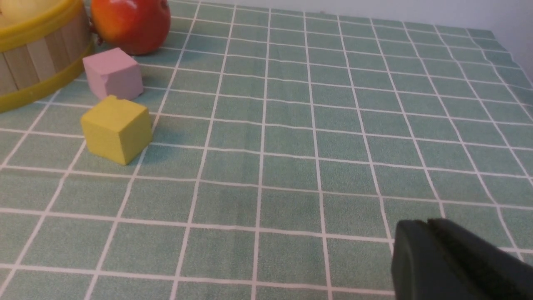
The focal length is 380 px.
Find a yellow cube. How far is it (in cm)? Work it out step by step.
Pixel: (115, 122)
Endpoints: (82, 116), (150, 141)
Apparent span = √((150 - 82)² + (141 - 116)²) = 72 px
True span ≈ 5.4 cm
Distance from the camera = focal length · true span / apparent span = 380 · 5.4 / 72 = 28.5 cm
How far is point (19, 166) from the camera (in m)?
0.286
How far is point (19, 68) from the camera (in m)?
0.317
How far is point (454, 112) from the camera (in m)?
0.400
